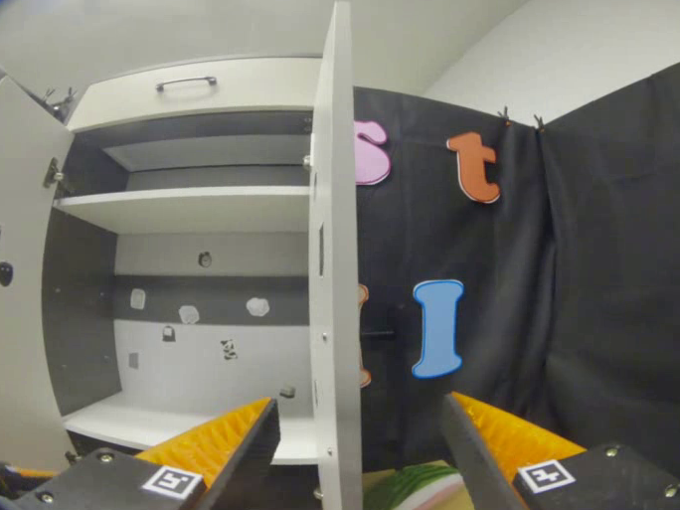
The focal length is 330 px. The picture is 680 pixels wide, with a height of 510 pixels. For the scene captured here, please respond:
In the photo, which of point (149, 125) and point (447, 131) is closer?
point (149, 125)

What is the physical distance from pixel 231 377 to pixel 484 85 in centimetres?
204.8

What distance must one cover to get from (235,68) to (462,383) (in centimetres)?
99.5

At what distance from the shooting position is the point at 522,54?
1193mm

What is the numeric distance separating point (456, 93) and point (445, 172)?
1458 millimetres

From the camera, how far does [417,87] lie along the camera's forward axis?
230.3cm

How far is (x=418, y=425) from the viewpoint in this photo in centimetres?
74.1

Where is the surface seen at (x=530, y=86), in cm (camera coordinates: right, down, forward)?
(92.0, -96.1, 116.8)

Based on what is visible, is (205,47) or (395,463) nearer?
(395,463)

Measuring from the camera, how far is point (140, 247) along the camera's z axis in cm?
63.4

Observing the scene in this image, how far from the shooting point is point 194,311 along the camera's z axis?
25.13 inches

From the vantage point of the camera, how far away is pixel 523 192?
0.893 meters

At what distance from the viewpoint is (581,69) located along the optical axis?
2.776 feet

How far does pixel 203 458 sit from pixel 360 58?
2.547 meters

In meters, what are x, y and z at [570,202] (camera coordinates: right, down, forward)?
(0.736, -0.203, 0.823)

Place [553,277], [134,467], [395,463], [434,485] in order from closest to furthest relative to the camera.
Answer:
[134,467]
[434,485]
[395,463]
[553,277]

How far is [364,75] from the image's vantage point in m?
2.155

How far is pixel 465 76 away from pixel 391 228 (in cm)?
173.8

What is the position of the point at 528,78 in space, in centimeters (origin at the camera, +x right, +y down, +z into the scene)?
(92.7, -103.3, 117.2)

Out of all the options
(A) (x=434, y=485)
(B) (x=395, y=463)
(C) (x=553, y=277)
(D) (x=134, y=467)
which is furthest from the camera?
(C) (x=553, y=277)

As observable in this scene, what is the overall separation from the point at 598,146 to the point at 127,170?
1331 millimetres

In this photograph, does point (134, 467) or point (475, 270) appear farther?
point (475, 270)

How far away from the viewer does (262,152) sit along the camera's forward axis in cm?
60.8
